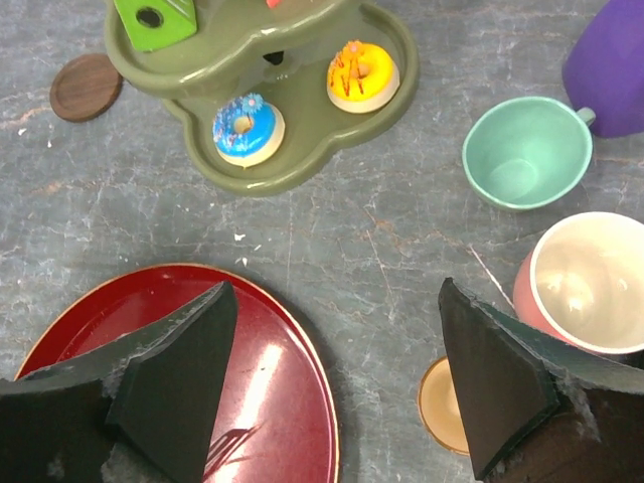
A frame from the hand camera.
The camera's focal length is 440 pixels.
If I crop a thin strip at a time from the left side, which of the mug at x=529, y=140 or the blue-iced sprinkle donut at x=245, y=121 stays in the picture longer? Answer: The mug.
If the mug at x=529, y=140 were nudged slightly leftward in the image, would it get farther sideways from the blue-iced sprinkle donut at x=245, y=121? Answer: No.
